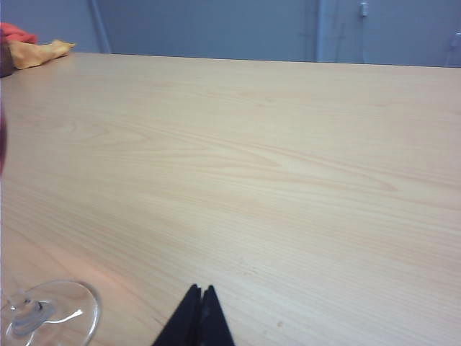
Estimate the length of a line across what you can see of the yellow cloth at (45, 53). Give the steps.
True size: about 15.8 cm
Edge pixels: (12, 54), (67, 53)
Apparent size = sqrt((67 - 12)^2 + (54 - 53)^2) = 55 px
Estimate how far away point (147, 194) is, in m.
0.329
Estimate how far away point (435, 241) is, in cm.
23.6
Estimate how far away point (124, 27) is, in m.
2.213
